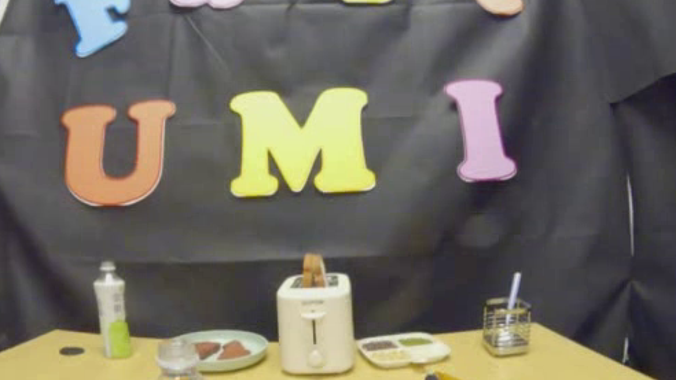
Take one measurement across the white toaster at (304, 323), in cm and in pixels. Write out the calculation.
Physical span ≈ 12.1 cm
Opposite edges: (277, 325), (353, 322)
Span in pixels = √((353 - 277)² + (325 - 322)²) = 76 px
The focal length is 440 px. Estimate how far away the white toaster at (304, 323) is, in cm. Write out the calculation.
Depth = focal length × physical span / span in pixels = 440 × 12.1 / 76 = 70.1 cm
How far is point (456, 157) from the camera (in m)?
1.013
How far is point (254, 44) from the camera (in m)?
1.049
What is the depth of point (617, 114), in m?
0.992
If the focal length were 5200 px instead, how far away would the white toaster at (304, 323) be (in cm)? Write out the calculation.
Depth = focal length × physical span / span in pixels = 5200 × 12.1 / 76 = 827.9 cm
